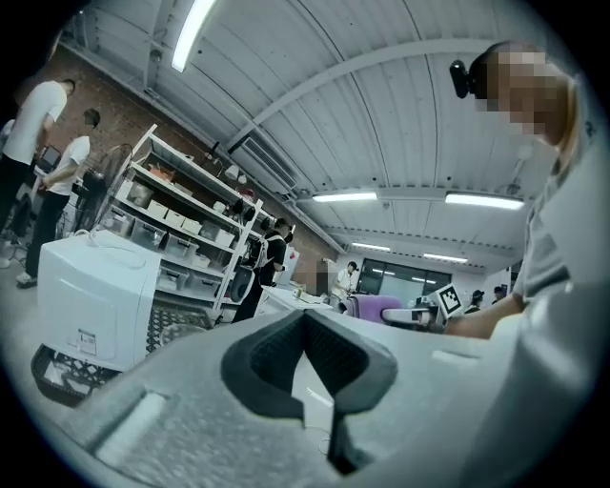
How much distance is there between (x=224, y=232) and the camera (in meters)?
1.981

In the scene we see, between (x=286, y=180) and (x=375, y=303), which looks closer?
(x=375, y=303)

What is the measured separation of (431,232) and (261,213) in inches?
149.43

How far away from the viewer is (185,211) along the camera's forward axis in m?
1.954

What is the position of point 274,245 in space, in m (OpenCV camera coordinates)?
(-0.341, 0.065, 1.675)

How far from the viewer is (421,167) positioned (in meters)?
1.522

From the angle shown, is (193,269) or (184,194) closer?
(184,194)

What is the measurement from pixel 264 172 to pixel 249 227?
1.103 m

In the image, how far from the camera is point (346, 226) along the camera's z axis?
4340 millimetres

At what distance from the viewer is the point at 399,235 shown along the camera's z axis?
346.1 centimetres

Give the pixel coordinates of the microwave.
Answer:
(96, 300)

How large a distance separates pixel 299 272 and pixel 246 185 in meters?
2.935

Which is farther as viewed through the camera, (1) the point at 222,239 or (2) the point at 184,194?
(1) the point at 222,239

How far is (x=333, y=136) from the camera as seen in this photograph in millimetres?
1698

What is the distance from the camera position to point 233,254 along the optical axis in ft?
7.020

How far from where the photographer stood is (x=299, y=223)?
4.153 meters

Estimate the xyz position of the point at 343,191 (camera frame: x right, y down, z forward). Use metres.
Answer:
(0.767, -0.947, 2.656)

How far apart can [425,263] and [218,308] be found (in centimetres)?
607.2
